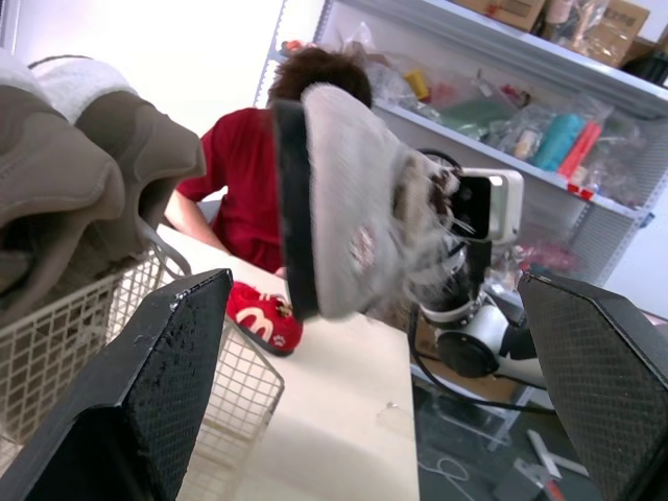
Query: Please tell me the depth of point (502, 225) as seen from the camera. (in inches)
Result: 10.2
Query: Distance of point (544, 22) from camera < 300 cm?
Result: yes
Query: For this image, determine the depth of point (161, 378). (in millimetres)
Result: 65
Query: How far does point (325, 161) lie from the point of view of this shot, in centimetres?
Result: 12.1
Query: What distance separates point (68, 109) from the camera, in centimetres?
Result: 24.2
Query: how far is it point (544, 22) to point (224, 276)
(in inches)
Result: 55.3
